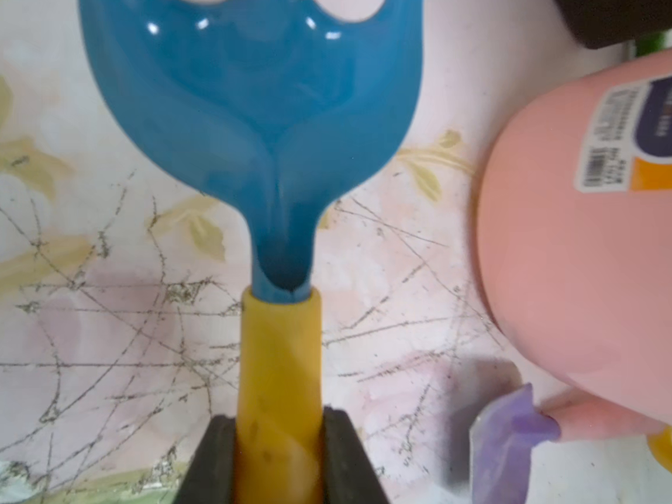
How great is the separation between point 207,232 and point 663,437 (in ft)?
1.33

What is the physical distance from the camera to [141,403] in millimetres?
140

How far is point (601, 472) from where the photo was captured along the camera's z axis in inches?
14.25

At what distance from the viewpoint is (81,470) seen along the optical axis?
12.9 cm

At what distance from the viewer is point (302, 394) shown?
0.08m

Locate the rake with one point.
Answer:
[257, 114]

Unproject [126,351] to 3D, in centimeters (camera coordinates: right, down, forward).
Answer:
(-7.6, 3.3, 13.5)

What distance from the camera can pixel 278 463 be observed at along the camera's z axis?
80mm

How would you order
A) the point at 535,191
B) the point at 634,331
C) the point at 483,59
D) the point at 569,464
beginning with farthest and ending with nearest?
the point at 569,464
the point at 483,59
the point at 535,191
the point at 634,331

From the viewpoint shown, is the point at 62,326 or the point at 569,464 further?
the point at 569,464

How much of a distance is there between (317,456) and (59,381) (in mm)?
96

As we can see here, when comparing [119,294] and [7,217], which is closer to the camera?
[7,217]

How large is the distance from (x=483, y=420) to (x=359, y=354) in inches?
3.31

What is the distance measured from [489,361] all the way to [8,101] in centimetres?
27.4

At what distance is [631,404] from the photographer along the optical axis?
0.703 ft

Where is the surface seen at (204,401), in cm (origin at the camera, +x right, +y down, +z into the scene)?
(-5.3, 5.5, 15.5)

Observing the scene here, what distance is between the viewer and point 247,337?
0.08 metres

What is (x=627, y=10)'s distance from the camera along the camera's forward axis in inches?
10.74
